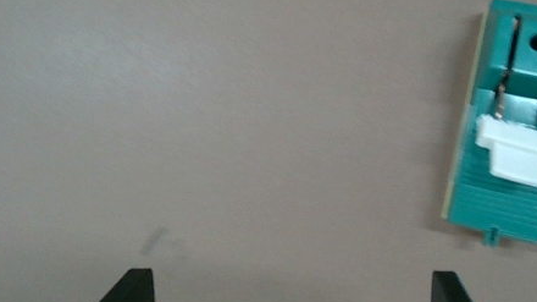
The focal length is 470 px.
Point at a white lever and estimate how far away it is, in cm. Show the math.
Position in the image: (522, 151)
Endpoints: (509, 180), (525, 127)
Size in the image = √((525 - 509)² + (180 - 127)²) = 55 px
Actual size ≈ 2.5 cm
Distance from the camera = focal length · actual size / size in the image = 470 · 2.5 / 55 = 21.4 cm
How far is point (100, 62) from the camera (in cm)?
30.0
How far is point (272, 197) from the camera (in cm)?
27.1
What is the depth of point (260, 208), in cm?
27.1
